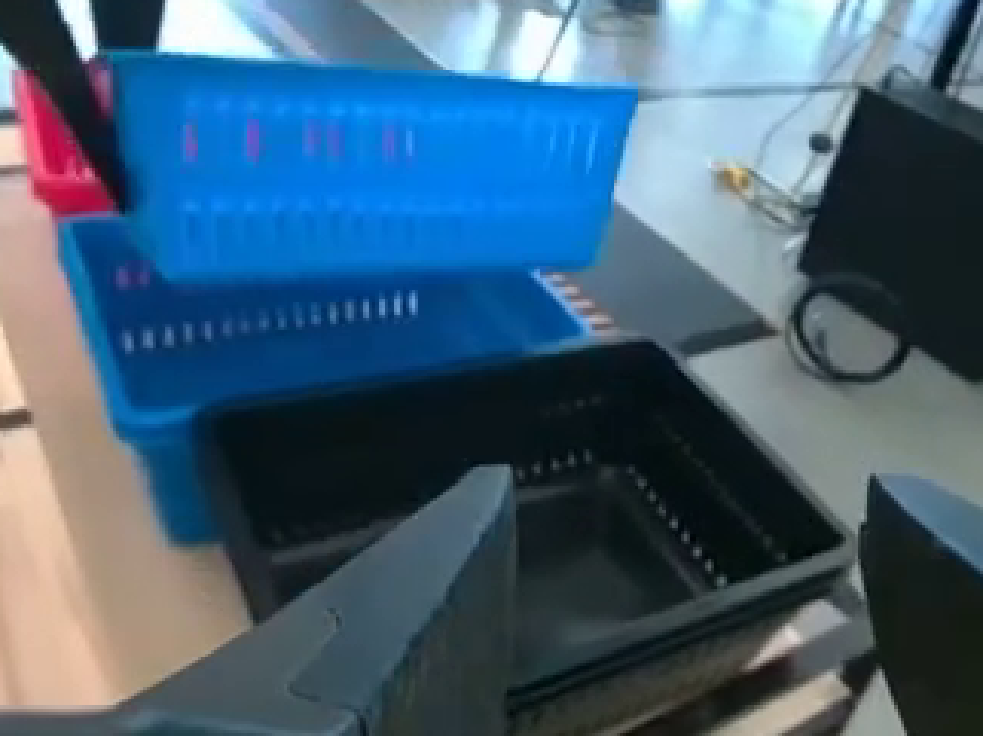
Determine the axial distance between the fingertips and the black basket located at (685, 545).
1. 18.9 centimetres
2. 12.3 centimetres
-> 1
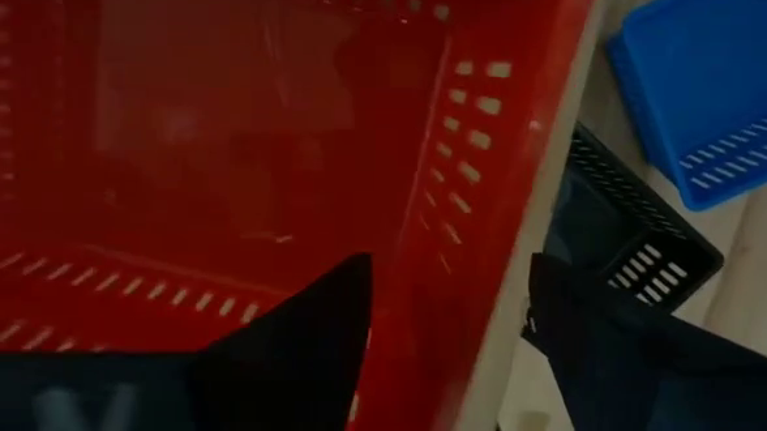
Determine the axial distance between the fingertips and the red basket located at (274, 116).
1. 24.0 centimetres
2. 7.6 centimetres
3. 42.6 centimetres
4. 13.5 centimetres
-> 2
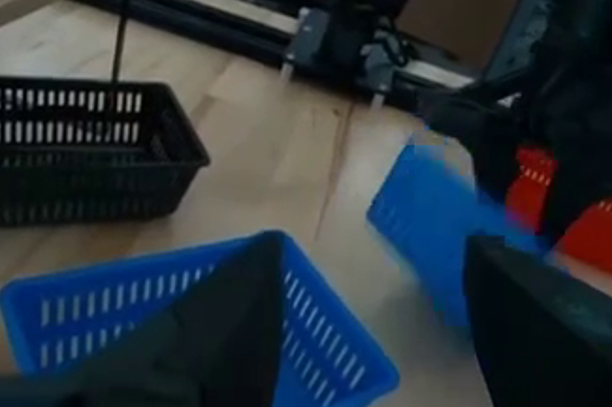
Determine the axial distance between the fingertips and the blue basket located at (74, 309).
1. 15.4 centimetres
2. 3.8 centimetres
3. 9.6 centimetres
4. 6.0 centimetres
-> 1
